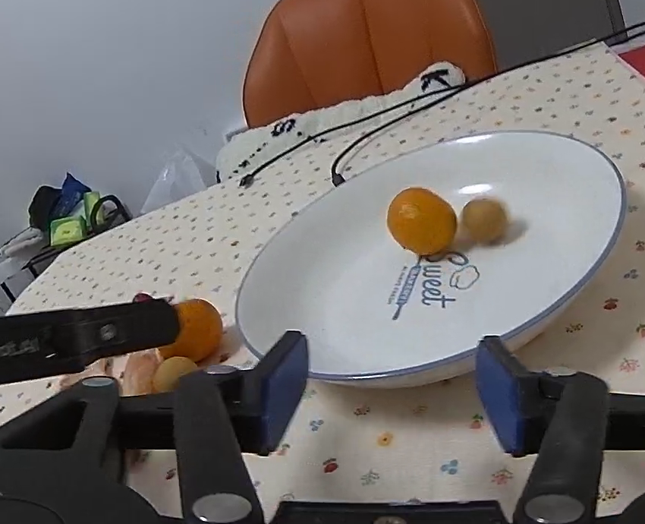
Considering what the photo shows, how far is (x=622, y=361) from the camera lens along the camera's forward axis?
20.2 centimetres

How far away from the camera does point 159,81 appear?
5.970ft

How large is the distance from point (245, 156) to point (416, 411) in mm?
783

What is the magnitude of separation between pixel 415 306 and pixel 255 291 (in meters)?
0.09

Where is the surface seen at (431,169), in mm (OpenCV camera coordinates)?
(69, -59, 356)

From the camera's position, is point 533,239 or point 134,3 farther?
point 134,3

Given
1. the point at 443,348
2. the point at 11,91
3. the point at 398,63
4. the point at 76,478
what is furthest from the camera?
the point at 11,91

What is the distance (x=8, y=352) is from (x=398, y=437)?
0.502 feet

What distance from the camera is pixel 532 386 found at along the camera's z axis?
96 millimetres

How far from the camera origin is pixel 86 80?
6.035ft

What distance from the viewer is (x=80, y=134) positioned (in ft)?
6.40

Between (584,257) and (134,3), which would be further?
(134,3)

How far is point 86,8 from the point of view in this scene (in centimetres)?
170.3

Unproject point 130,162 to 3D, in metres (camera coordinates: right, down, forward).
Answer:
(-0.714, -0.352, 1.986)

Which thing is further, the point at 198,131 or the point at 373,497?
the point at 198,131

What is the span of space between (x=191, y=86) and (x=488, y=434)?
1.81 m

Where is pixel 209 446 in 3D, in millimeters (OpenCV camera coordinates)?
(-16, 25, 75)

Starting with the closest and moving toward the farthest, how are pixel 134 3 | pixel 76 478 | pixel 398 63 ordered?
1. pixel 76 478
2. pixel 398 63
3. pixel 134 3

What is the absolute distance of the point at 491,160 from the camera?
0.33 metres

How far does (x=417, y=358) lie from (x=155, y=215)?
0.48 meters

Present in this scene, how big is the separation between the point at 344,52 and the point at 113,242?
21.11 inches

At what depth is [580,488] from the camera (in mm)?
60

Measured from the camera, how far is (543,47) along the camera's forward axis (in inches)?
63.74
